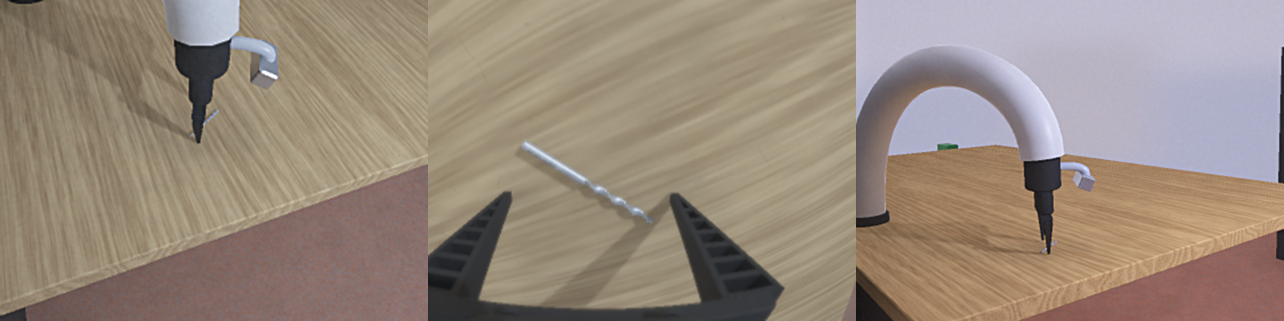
1. I want to know how far point (837, 258) is from the camera.
a. 163 millimeters
b. 298 millimeters
a
2. how far apart point (670, 50) and point (488, 274)
a. 147 millimeters
b. 237 millimeters
a
3. Tell me the distance from the viewpoint to point (433, 158).
a. 413 millimeters
b. 207 millimeters
c. 104 millimeters
d. 823 millimeters
c
